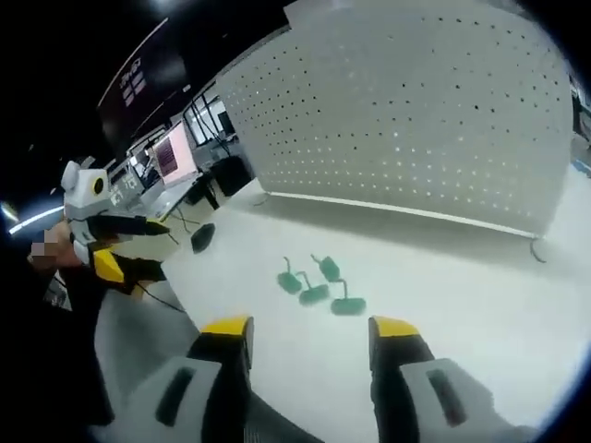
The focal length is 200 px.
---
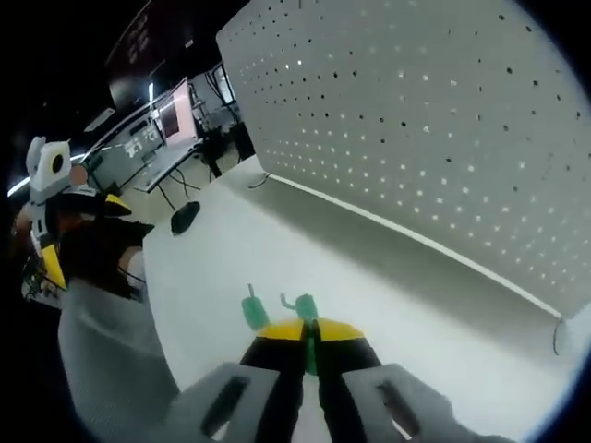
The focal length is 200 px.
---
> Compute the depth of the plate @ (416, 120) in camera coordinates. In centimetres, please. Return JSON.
{"estimate_cm": 14.5}
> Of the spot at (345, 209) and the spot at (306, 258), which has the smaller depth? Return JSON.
{"estimate": "spot at (306, 258)"}
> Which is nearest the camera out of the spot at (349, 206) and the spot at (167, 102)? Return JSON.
{"estimate": "spot at (349, 206)"}
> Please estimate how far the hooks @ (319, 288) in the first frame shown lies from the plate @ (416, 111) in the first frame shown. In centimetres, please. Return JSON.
{"estimate_cm": 29.6}
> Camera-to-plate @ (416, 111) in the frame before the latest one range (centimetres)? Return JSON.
{"estimate_cm": 20.9}
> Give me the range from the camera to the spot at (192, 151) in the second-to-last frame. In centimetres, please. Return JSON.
{"estimate_cm": 60.8}
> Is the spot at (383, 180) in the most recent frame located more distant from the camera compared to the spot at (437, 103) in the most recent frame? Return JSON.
{"estimate": true}
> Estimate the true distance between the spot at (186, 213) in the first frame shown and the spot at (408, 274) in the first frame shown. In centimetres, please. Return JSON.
{"estimate_cm": 372.9}
